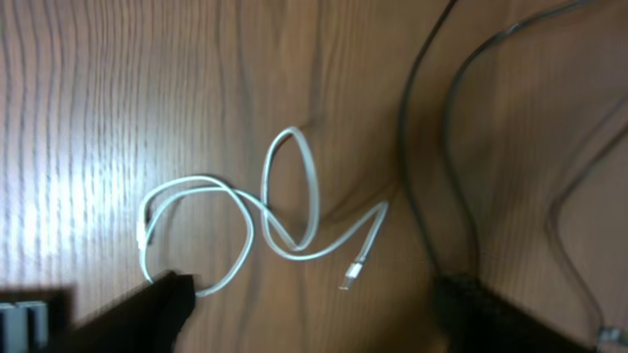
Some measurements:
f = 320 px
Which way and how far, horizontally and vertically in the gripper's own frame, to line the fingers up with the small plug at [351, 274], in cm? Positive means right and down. 3.4, 14.7
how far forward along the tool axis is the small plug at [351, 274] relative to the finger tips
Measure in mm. 164
